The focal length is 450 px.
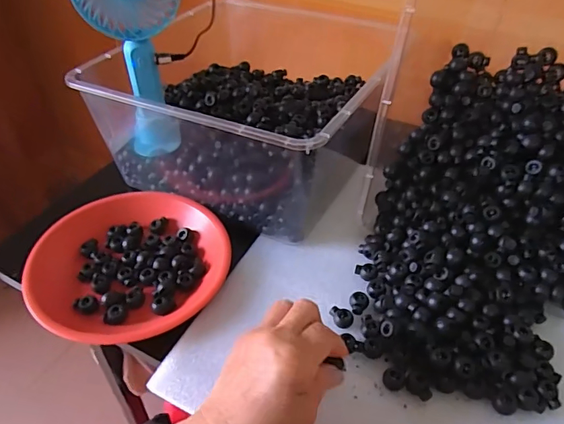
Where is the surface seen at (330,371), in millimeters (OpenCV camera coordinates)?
(36, 120, 338)

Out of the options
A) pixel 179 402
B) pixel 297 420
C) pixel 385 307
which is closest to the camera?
pixel 297 420

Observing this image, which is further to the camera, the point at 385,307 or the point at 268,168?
the point at 268,168

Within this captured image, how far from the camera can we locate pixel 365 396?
36.4 centimetres

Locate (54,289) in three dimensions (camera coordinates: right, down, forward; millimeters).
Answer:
(-216, 74, 419)

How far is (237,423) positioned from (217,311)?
0.149 metres

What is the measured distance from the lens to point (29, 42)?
4.323 ft

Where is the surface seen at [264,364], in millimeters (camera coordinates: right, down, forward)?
(-12, 100, 292)

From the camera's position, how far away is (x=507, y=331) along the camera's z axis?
38.8 centimetres

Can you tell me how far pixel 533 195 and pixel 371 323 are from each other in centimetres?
19.7

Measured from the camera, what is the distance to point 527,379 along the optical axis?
36.2 cm

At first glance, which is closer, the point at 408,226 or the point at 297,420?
the point at 297,420

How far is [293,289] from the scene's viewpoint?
0.445m

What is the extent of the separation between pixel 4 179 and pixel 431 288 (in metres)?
1.367

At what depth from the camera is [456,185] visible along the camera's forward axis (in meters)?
0.457

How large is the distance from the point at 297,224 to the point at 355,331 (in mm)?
126

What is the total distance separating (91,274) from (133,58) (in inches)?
8.79

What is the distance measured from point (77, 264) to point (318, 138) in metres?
0.275

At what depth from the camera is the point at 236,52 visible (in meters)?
0.694

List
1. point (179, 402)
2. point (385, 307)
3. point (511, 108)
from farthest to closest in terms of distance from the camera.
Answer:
1. point (511, 108)
2. point (385, 307)
3. point (179, 402)

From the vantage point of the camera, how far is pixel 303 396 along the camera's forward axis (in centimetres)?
29.2

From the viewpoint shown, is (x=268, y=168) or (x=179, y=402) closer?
(x=179, y=402)

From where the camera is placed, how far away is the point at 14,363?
1.499 metres
